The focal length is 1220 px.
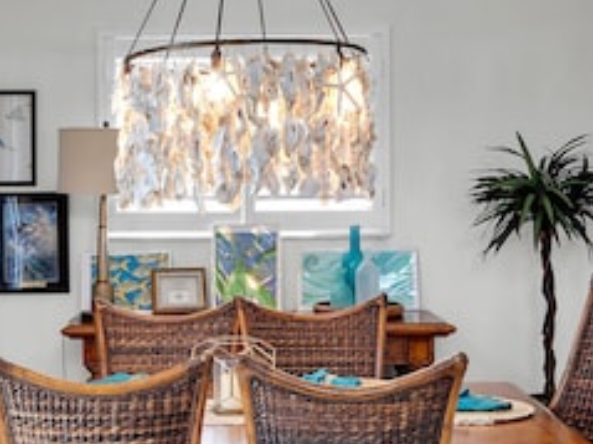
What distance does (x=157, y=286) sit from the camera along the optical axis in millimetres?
5310

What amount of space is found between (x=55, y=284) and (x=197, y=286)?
63 centimetres

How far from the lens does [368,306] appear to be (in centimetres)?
410

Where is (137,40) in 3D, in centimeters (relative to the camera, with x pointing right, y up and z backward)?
(-70, 80, -536)

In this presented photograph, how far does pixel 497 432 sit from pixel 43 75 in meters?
3.04

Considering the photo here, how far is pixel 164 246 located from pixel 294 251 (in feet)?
1.89

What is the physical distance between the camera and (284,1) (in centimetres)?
544

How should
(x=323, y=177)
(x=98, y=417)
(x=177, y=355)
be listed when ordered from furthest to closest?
(x=177, y=355), (x=323, y=177), (x=98, y=417)

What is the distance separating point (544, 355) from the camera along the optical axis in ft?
17.6

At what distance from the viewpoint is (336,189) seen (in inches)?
127

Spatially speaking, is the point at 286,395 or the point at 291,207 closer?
the point at 286,395

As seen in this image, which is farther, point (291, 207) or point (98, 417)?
point (291, 207)

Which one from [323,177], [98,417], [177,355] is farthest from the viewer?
[177,355]

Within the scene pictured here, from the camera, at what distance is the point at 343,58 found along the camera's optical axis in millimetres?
3226

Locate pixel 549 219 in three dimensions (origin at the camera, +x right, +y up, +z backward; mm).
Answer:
(1026, 12, -5038)

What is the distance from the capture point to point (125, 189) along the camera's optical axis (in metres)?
3.34

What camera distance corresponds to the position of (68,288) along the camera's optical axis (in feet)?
17.7

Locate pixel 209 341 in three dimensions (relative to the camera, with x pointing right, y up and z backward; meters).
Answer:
(-0.28, -0.38, -3.88)

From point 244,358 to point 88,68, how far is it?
3.05m

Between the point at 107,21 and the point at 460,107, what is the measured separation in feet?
5.30

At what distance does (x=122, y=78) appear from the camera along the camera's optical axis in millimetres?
3303

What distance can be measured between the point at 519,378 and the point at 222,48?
2.78 m

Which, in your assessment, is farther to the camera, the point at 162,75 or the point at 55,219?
the point at 55,219
